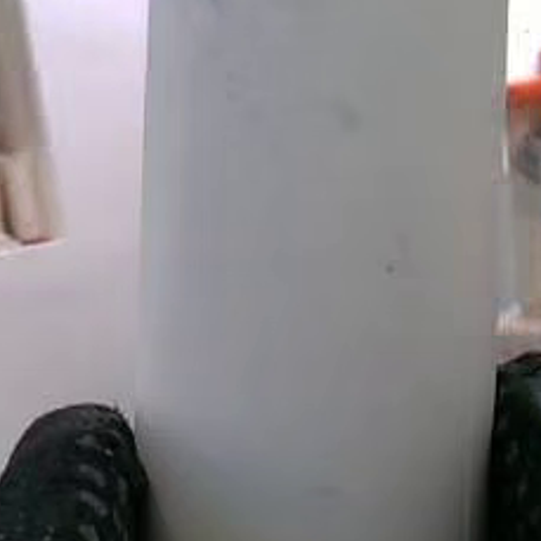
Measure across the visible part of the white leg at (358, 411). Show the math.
True span ≈ 3.1 cm
Endpoints: (138, 411), (490, 411)
Span in pixels = 490 - 138 = 352 px
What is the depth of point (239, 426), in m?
0.080
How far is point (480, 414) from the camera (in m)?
0.083
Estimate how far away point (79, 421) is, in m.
0.088
